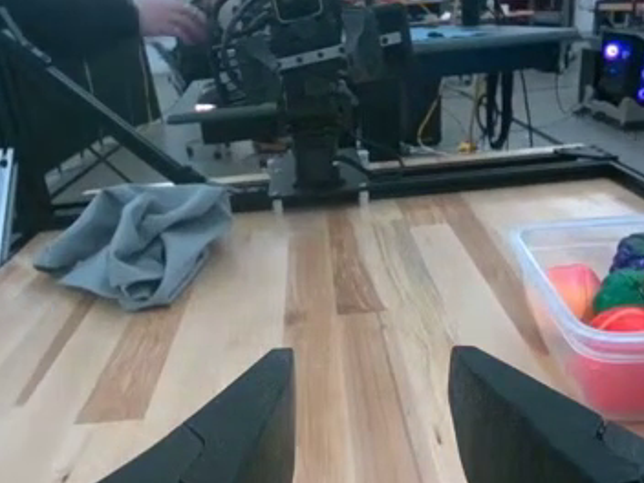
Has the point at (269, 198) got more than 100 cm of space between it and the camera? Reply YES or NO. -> NO
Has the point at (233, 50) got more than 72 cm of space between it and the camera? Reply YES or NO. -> NO
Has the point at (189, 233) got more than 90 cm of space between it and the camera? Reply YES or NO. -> NO
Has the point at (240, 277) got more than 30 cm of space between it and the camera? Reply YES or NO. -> YES
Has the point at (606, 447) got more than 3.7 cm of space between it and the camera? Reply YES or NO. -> YES
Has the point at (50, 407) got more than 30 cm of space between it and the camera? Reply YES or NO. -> YES
